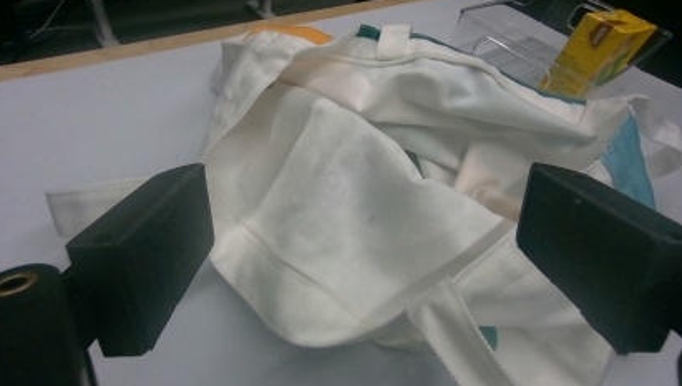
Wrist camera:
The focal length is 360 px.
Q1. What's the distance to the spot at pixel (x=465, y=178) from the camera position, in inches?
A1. 11.1 inches.

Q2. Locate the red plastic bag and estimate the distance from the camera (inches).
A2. I can't find the red plastic bag in this picture.

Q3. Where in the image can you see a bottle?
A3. This photo doesn't show any bottle.

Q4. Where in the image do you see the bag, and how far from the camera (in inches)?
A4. (x=355, y=199), 7.7 inches

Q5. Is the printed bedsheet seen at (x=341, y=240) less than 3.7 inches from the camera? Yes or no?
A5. There isn't a printed bedsheet in this view.

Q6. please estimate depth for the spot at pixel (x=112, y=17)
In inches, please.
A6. 66.8 inches.

